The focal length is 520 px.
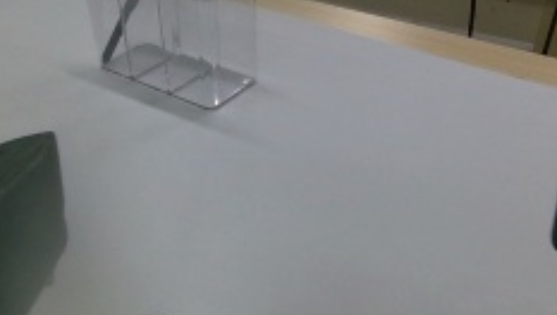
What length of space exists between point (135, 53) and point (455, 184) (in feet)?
0.802

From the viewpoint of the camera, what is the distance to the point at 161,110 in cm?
37.1

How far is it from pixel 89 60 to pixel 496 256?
1.134 ft

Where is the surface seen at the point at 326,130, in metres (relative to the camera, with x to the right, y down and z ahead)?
(0.032, -0.019, 0.353)

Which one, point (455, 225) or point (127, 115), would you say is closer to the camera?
point (455, 225)

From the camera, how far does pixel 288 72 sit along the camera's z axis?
1.367 feet

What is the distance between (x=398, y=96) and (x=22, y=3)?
42.1cm

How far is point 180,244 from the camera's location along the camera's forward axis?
10.63 inches

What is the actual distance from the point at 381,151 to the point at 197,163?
0.383 feet

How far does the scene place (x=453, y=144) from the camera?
1.117ft

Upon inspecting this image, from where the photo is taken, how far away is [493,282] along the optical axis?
0.829 feet

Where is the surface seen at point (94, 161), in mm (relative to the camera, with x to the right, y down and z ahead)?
(-117, 2, 325)

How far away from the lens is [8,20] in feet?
1.657

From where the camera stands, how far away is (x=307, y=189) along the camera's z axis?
11.98 inches

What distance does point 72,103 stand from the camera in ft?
1.241

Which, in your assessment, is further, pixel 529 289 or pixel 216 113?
pixel 216 113

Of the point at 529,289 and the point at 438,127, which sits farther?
the point at 438,127
